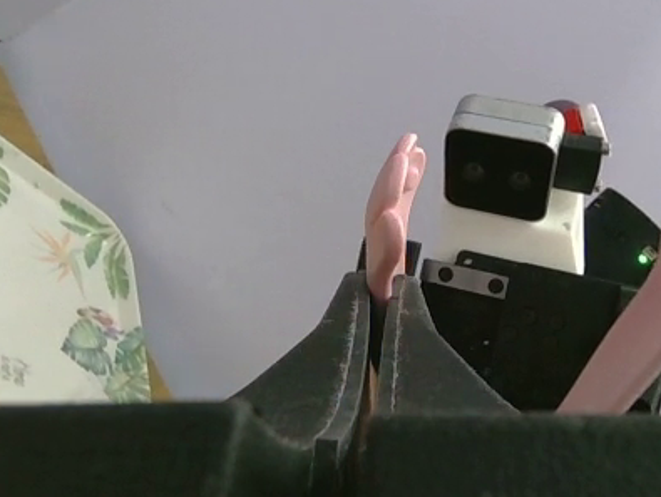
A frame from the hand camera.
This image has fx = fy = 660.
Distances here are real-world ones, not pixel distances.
Distance between the spot at pixel x=566, y=471 and the spot at pixel x=161, y=362 please
Reply in plain English.
Measured point to point, the spot at pixel x=566, y=471 and the spot at pixel x=161, y=362 are 75.7 centimetres apart.
Judging from the image, how far is the spot at pixel x=444, y=345 from the spot at pixel x=343, y=400? Reply in plain English.
The vector from the spot at pixel x=444, y=345 to the spot at pixel x=343, y=400 has a length of 2.5 centimetres.
If you measured from the camera, would the spot at pixel x=444, y=345 or the spot at pixel x=574, y=213 be closer? Reply in plain English.
Weighing the spot at pixel x=444, y=345 against the spot at pixel x=574, y=213 for camera distance, the nearer is the spot at pixel x=444, y=345.
Let me know the depth of the spot at pixel x=161, y=362. Reply in plain English.
Measured from the camera, the spot at pixel x=161, y=362 is 75.4 centimetres away.
how far away is the spot at pixel x=573, y=310 from the camera in this shot
Reply in plain English.
The spot at pixel x=573, y=310 has a depth from the camera of 22.7 centimetres.
I want to know how far the spot at pixel x=343, y=400 is from the camera. Reply in plain English.
From the viewpoint of this photo, the spot at pixel x=343, y=400 is 8.3 centimetres away.
